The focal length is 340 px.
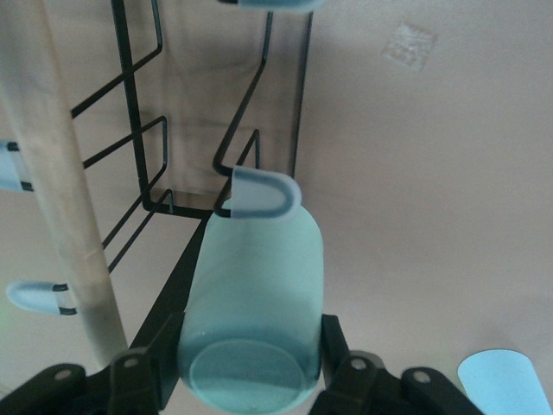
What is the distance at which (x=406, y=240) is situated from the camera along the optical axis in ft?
0.979

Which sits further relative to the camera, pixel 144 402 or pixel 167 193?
pixel 167 193

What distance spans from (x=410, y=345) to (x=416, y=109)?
265 millimetres

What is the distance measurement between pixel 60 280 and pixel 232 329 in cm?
35.2

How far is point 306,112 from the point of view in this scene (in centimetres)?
24.9

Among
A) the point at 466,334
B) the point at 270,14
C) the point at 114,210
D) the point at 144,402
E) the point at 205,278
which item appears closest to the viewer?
the point at 144,402

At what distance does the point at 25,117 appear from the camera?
3.14 inches

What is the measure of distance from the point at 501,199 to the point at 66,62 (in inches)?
14.00

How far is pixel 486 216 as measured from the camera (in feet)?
0.908

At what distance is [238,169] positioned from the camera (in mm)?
114

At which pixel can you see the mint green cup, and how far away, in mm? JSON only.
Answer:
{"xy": [251, 293], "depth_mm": 131}

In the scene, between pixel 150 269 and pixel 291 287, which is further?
pixel 150 269

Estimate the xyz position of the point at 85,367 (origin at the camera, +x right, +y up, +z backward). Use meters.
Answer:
(-0.278, -0.229, -0.478)

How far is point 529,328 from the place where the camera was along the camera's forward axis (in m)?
0.338

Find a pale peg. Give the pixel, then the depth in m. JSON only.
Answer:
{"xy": [263, 196], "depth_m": 0.117}

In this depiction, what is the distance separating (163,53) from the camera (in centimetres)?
23.8

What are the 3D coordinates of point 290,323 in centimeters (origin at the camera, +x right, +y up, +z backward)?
(0.5, -4.3, -12.4)

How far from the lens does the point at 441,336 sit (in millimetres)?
358

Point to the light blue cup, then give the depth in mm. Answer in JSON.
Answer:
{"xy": [505, 380], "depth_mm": 339}

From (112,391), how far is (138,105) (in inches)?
8.64
